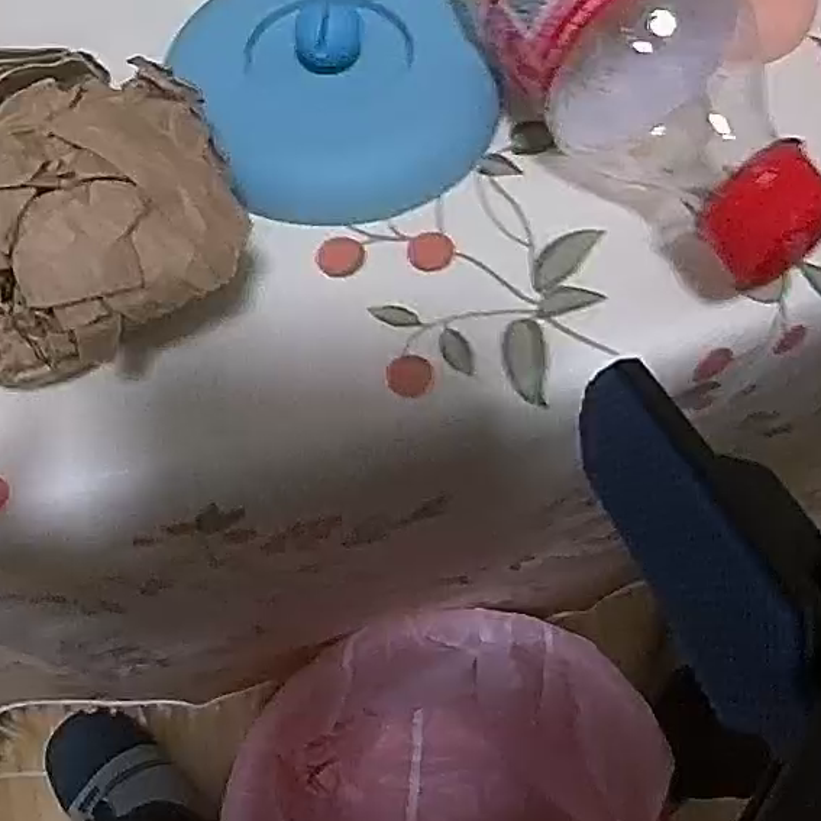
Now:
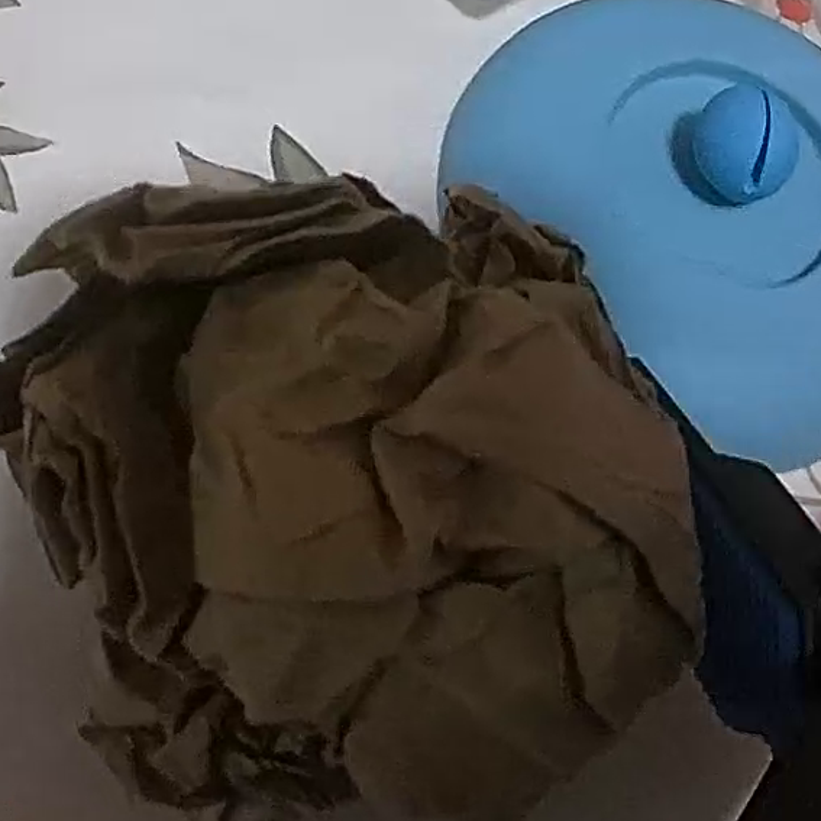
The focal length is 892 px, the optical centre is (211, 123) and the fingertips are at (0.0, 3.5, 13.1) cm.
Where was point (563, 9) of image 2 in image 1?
out of view
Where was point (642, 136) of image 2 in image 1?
[275, 42]
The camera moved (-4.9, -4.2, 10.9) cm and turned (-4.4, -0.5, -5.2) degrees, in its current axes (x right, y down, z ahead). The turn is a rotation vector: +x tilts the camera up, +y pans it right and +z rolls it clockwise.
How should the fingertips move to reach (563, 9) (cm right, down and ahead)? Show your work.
In image 1: out of view, so can't triangulate
Depth by eye ≈ 15.7 cm
Right of the camera ≈ 6.6 cm
Down from the camera ≈ -2.1 cm
From the fingertips = (right, down, depth) - fingertips = (6.6, -2.1, 15.7) - (0.0, 3.5, 13.1) = (6.6, -5.6, 2.6) cm
Between the fingers? no
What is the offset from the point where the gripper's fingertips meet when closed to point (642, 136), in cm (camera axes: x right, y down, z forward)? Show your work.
In image 1: (275, 42)
Lens distortion: too large to triangulate
Depth by eye ≈ 13.6 cm
Right of the camera ≈ 7.2 cm
Down from the camera ≈ 0.2 cm
From the fingertips = (right, down, depth) - fingertips = (7.2, 0.2, 13.6) - (0.0, 3.5, 13.1) = (7.2, -3.3, 0.5) cm
Between the fingers? no
